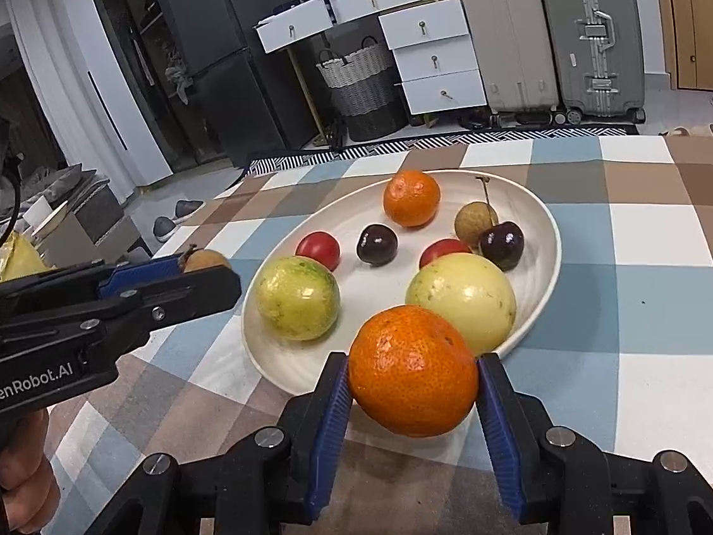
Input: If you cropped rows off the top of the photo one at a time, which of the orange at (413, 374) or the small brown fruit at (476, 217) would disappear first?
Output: the small brown fruit
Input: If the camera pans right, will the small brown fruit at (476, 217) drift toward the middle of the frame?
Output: yes
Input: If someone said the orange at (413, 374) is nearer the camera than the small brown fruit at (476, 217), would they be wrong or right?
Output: right
